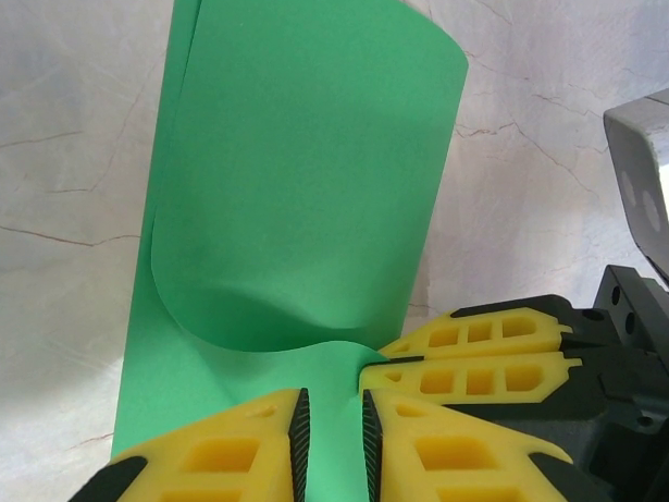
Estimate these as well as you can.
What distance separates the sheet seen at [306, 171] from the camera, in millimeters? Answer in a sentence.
The camera sees the sheet seen at [306, 171] at a depth of 119 mm.
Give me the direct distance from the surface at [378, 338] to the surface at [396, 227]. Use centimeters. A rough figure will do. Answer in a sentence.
Between the surface at [378, 338] and the surface at [396, 227], the distance is 4 cm.
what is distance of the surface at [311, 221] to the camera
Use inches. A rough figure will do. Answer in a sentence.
The distance from the camera to the surface at [311, 221] is 5 in.
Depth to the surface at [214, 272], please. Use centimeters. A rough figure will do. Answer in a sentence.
In this image, the depth of the surface at [214, 272] is roughly 11 cm.
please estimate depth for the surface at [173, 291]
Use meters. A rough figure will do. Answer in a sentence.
The estimated depth of the surface at [173, 291] from the camera is 0.11 m.
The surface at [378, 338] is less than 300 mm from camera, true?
yes
